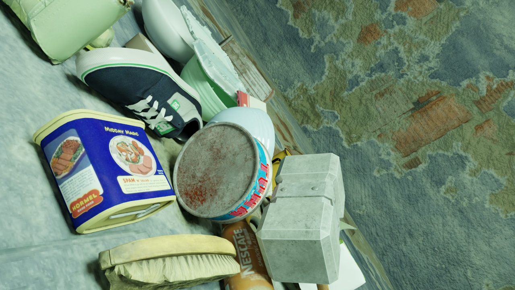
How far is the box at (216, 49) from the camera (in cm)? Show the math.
Edges: (182, 5), (245, 92)
Actual size ~ 22.0 cm
Size in pixels = sqrt((245 - 182)**2 + (92 - 5)**2) = 107 px
Focal length ~ 370 px
Distance = focal length * actual size / size in pixels = 370 * 22.0 / 107 = 76.1 cm
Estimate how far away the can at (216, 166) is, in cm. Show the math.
Edges: (223, 121), (223, 224)
Actual size ~ 13.7 cm
Size in pixels = 224 - 121 = 103 px
Distance = focal length * actual size / size in pixels = 370 * 13.7 / 103 = 49.2 cm
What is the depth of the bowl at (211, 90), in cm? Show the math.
Edges: (193, 55), (222, 110)
Actual size ~ 12.4 cm
Size in pixels = sqrt((222 - 193)**2 + (110 - 55)**2) = 62 px
Distance = focal length * actual size / size in pixels = 370 * 12.4 / 62 = 74.0 cm
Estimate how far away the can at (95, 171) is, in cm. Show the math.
Edges: (75, 109), (128, 224)
Actual size ~ 12.0 cm
Size in pixels = sqrt((128 - 75)**2 + (224 - 109)**2) = 127 px
Distance = focal length * actual size / size in pixels = 370 * 12.0 / 127 = 35.0 cm
